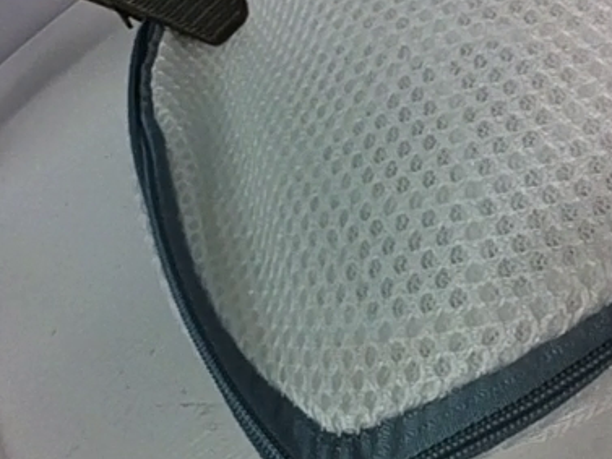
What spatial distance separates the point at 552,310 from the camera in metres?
0.083

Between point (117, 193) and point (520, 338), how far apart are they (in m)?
0.336

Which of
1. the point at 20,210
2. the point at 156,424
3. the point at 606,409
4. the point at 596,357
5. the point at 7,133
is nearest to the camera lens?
the point at 596,357

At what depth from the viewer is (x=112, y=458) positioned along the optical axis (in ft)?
0.899

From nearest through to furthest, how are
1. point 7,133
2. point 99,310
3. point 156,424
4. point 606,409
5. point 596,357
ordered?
point 596,357
point 606,409
point 156,424
point 99,310
point 7,133

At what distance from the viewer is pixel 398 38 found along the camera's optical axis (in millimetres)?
117

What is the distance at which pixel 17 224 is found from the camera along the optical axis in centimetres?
39.6

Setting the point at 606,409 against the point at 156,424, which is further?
the point at 156,424

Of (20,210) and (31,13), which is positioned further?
(31,13)

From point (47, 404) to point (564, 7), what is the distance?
33.1 cm

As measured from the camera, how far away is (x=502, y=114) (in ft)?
0.330

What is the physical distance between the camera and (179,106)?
13.6 centimetres

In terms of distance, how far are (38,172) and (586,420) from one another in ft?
1.376

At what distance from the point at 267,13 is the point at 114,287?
9.49 inches

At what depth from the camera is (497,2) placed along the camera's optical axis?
0.111m

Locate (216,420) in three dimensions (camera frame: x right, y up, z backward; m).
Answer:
(-0.046, -0.096, -0.268)

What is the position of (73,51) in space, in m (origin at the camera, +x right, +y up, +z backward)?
(-0.230, 0.178, -0.502)

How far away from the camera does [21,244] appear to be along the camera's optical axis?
38.3cm

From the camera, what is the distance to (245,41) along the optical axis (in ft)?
0.456

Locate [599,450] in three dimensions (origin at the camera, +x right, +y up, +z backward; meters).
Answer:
(0.127, -0.095, -0.204)

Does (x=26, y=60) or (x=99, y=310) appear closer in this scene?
(x=99, y=310)

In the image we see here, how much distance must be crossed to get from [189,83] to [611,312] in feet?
0.366
